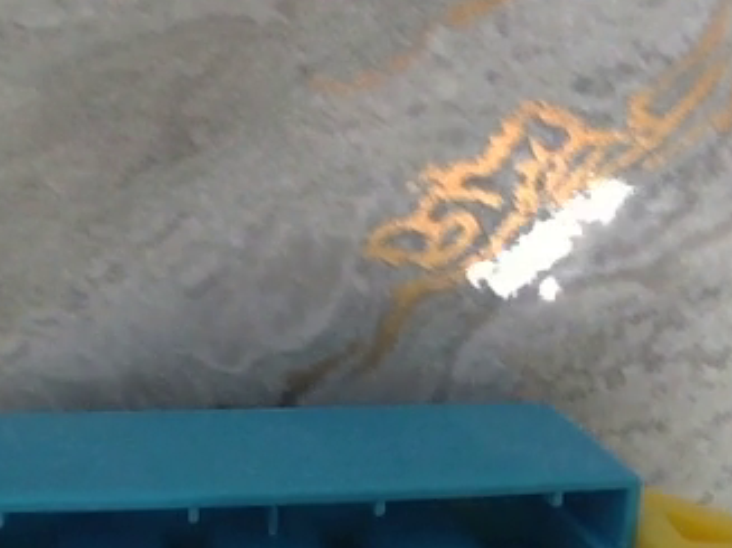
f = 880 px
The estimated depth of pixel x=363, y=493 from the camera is 0.079 meters.
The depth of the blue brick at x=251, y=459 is 0.083 meters.
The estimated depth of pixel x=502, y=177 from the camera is 0.100 meters.
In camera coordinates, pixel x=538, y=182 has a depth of 0.101 meters.
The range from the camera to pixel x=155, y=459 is 0.081 meters.
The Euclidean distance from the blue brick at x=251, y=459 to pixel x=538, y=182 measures 0.044 meters.
